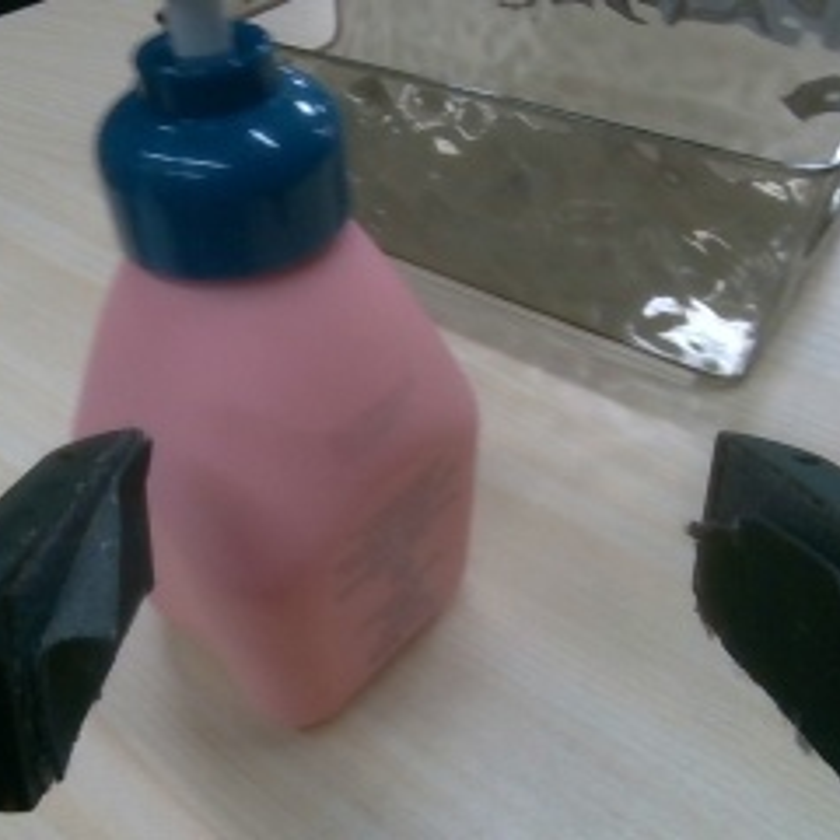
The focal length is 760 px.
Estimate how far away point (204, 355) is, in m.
0.12
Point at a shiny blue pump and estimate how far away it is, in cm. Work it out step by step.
Pixel: (222, 138)
Edge pixels: (101, 174), (339, 134)
Size in pixels = sqrt((339 - 101)^2 + (174 - 134)^2) = 241 px
Actual size ≈ 3.5 cm
Depth = focal length * actual size / size in pixels = 760 * 3.5 / 241 = 11.0 cm
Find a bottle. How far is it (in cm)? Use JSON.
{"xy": [274, 358], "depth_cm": 11.8}
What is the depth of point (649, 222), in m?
0.23
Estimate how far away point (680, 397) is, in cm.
24.8
